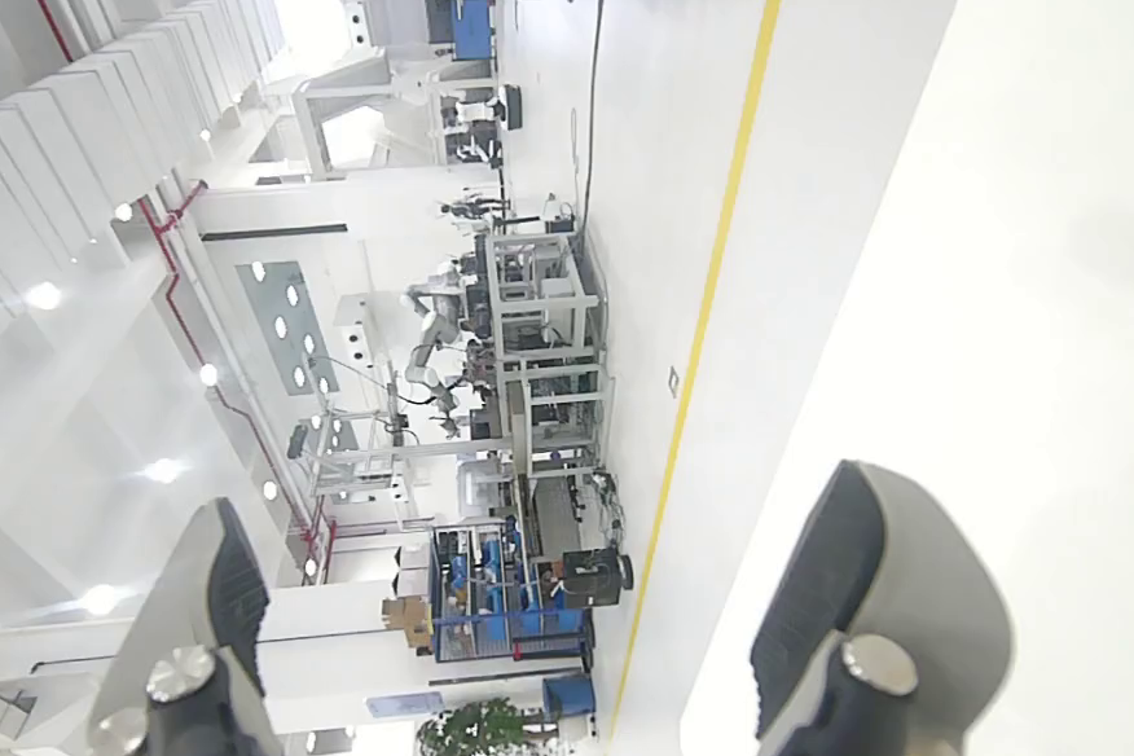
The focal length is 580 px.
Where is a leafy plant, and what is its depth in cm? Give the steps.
Position in the image: (474, 730)
Edges: (420, 748), (522, 714)
Apparent size = √((522 − 420)² + (748 − 714)²) = 108 px
Actual size ≈ 111.0 cm
Depth = focal length × actual size ÷ apparent size = 580 × 111.0 ÷ 108 = 596.1 cm
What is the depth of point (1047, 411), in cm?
23.0
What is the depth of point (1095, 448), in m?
0.21
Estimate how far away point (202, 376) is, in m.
6.76
